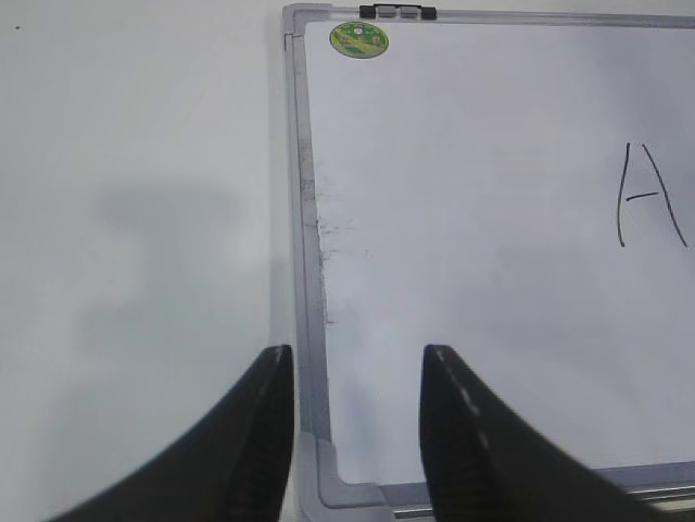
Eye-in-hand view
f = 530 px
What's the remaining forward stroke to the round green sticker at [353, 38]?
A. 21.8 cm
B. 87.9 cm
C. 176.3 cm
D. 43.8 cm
D
